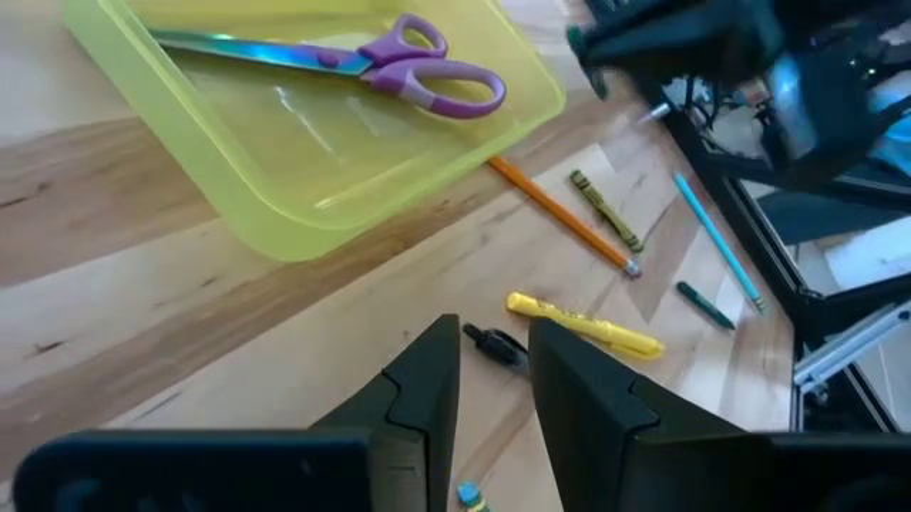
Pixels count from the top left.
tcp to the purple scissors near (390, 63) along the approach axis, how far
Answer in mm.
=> roughly 167 mm
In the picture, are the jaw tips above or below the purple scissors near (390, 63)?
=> below
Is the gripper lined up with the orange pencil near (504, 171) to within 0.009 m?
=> no
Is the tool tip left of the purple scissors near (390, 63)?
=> no
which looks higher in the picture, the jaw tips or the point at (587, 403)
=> the jaw tips
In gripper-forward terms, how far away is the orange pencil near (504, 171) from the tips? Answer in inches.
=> roughly 7.6 in
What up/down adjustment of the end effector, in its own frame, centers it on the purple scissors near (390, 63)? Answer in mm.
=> up by 70 mm
